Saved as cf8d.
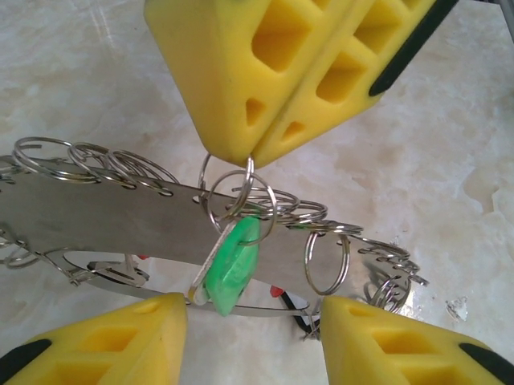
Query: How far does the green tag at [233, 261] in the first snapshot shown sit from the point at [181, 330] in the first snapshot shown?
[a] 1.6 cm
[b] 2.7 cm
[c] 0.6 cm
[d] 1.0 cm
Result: [b] 2.7 cm
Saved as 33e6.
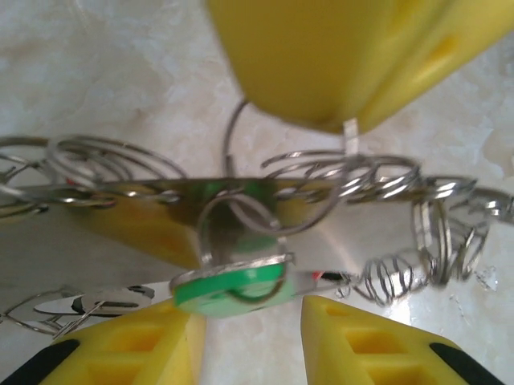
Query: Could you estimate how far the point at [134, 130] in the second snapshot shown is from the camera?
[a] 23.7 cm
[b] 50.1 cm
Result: [a] 23.7 cm
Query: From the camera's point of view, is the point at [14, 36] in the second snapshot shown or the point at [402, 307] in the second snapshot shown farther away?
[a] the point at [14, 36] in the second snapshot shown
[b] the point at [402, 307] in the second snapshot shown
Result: [a] the point at [14, 36] in the second snapshot shown
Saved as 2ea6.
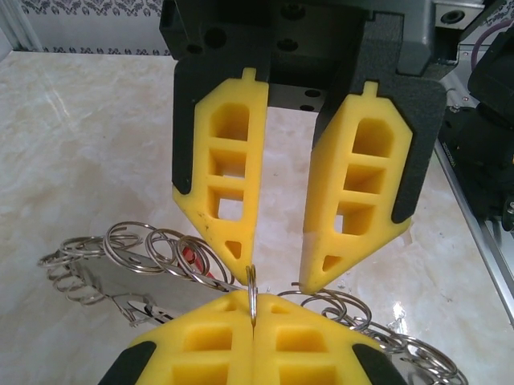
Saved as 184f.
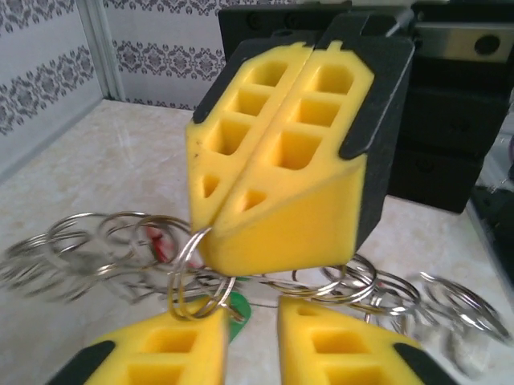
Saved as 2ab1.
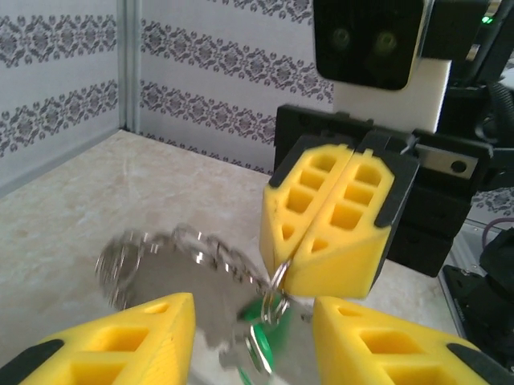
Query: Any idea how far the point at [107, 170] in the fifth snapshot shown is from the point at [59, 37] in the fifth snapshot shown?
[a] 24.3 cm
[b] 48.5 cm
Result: [a] 24.3 cm
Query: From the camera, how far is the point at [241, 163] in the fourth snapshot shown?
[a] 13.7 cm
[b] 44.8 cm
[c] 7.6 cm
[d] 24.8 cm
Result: [c] 7.6 cm
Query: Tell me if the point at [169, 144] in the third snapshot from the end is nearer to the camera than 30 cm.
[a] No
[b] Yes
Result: [a] No
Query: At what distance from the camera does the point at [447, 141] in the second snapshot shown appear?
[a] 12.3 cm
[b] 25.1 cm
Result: [b] 25.1 cm
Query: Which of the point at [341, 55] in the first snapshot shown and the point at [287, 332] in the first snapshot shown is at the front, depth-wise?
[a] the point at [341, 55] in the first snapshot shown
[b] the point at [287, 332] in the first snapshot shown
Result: [a] the point at [341, 55] in the first snapshot shown
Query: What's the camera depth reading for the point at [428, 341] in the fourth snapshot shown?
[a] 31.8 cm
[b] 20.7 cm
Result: [a] 31.8 cm
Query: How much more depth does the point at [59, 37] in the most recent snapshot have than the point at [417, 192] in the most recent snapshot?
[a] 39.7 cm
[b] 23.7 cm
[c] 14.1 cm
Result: [a] 39.7 cm
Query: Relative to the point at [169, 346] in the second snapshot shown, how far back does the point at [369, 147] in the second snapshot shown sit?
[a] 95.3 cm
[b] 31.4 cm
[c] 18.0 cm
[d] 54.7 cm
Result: [c] 18.0 cm
